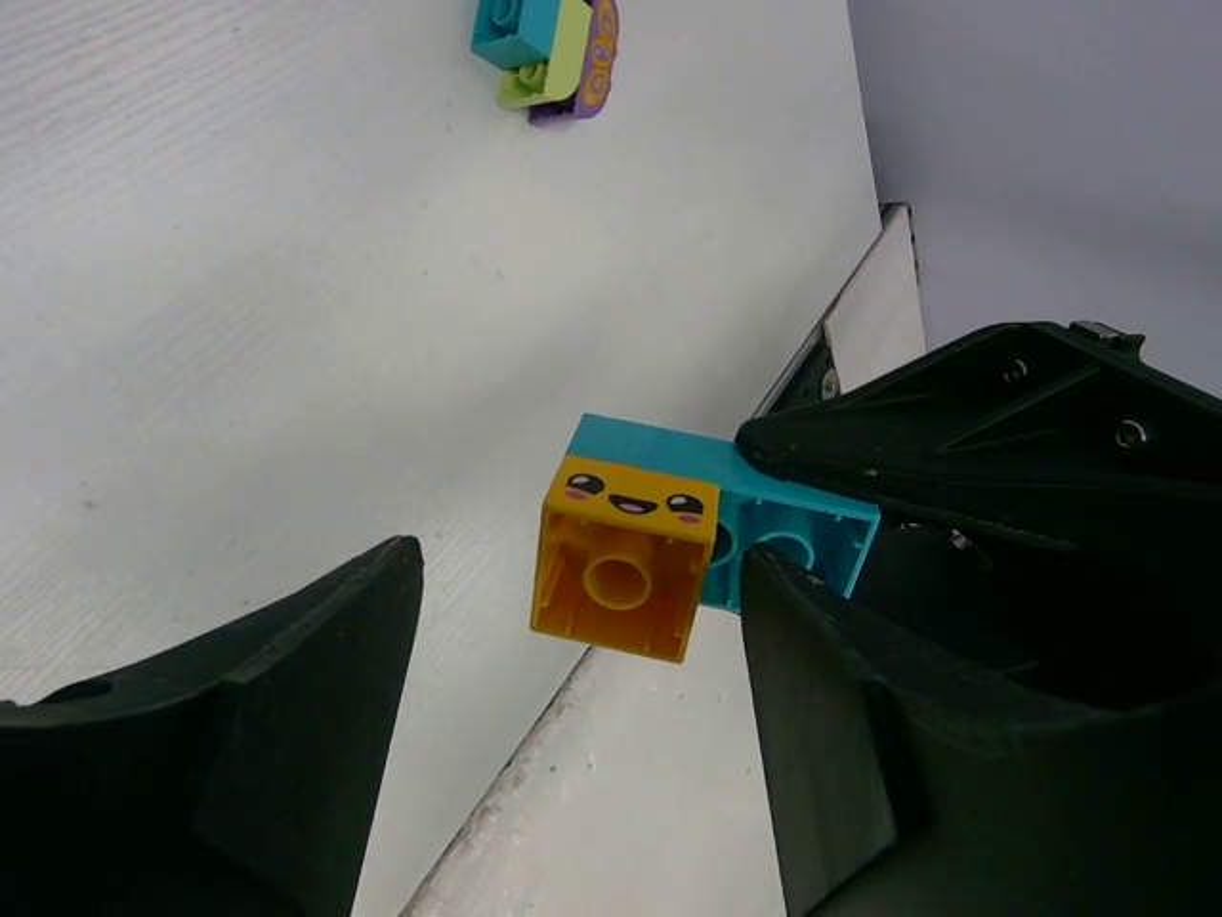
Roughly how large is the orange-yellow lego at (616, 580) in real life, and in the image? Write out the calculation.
True span: about 3.4 cm
Edges: (602, 644), (640, 471)
Span in the image = sqrt((640 - 602)^2 + (644 - 471)^2) = 177 px
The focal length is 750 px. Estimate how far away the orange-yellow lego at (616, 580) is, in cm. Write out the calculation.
Distance from the camera = focal length * true span / span in the image = 750 * 3.4 / 177 = 14.4 cm
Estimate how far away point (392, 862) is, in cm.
37.2
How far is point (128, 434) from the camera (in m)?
0.25
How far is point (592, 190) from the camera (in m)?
0.39
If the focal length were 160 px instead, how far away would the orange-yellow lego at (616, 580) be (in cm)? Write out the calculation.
Distance from the camera = focal length * true span / span in the image = 160 * 3.4 / 177 = 3.1 cm
